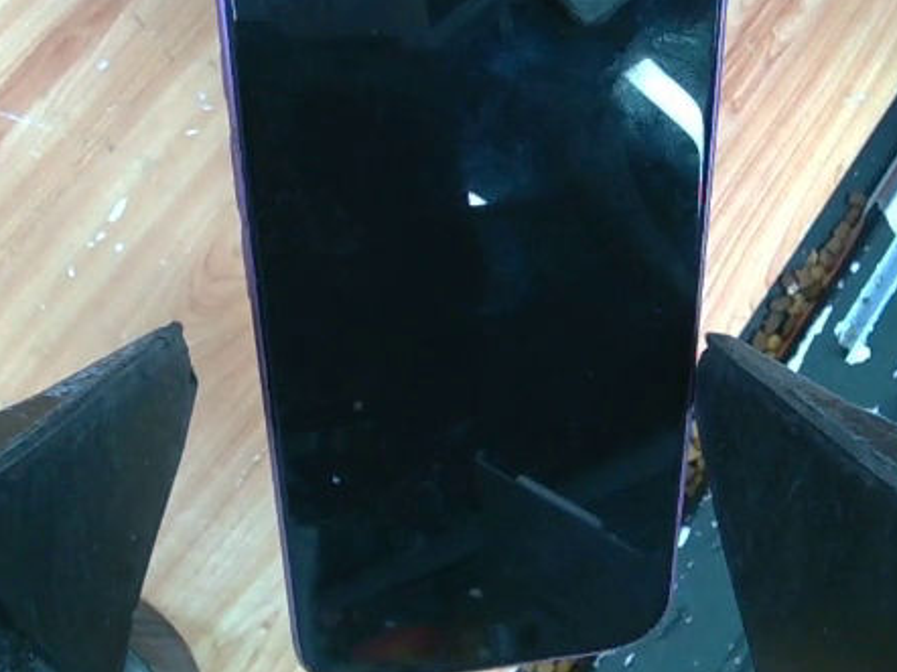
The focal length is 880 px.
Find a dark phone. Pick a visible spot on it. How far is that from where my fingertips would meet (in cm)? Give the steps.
Where the fingertips would meet: at (441, 349), depth ≈ 14.9 cm
Dark phone: at (473, 137), depth ≈ 12.4 cm
Ahead = object depth - fingertip depth = 12.4 - 14.9 = -2.5 cm
Right of the fingertips ≈ 0.5 cm
Down from the fingertips ≈ -3.3 cm
Total distance = √(ahead² + right² + down²) = √((-2.5)² + 0.5² + (-3.3)²) = 4.2 cm
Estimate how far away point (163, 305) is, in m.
0.308
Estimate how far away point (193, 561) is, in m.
0.296
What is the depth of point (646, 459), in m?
0.144
